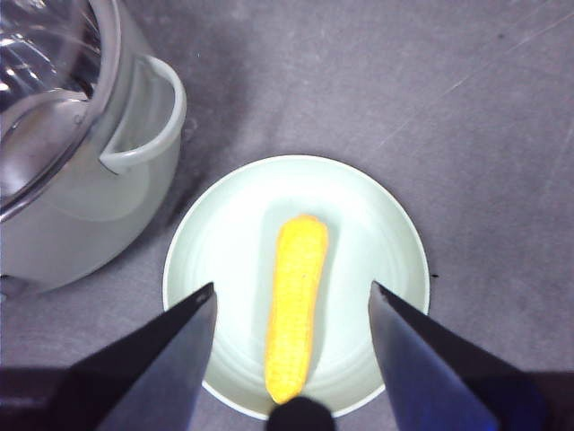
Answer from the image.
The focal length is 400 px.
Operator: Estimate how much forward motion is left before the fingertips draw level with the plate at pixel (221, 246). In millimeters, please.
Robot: Roughly 192 millimeters.
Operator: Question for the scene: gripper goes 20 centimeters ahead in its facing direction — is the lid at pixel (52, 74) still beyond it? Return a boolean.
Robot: True
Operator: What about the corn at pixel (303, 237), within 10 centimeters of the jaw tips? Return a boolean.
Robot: False
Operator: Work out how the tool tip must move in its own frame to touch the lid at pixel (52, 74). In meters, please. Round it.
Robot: Left 0.20 meters, up 0.06 meters, forward 0.25 meters.
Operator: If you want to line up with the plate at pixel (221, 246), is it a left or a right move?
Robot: Left.
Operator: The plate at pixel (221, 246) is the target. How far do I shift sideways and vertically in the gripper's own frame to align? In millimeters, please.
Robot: Left 59 millimeters, down 71 millimeters.
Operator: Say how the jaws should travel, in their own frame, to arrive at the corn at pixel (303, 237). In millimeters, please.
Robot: Right 6 millimeters, down 50 millimeters, forward 164 millimeters.
